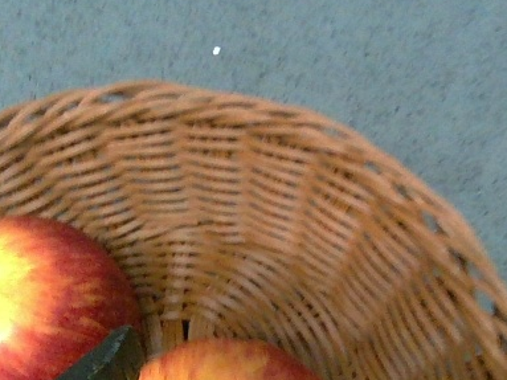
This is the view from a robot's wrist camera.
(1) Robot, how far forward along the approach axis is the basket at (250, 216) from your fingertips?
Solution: 112 millimeters
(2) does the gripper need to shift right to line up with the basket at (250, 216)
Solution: No
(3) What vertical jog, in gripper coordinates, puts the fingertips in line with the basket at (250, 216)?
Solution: 37 millimeters down
